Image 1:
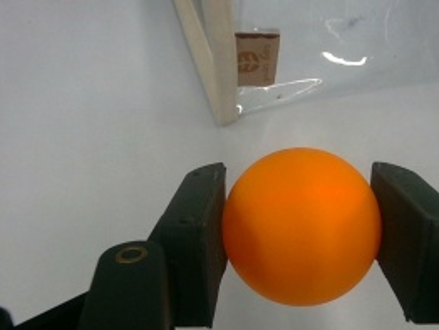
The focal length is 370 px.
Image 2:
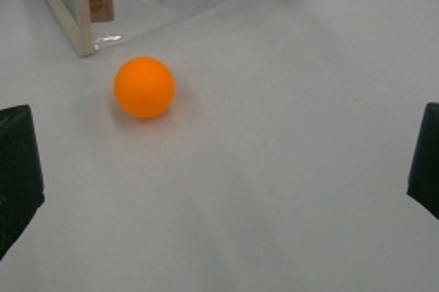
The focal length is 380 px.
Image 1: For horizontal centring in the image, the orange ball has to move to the left.
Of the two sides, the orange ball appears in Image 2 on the left.
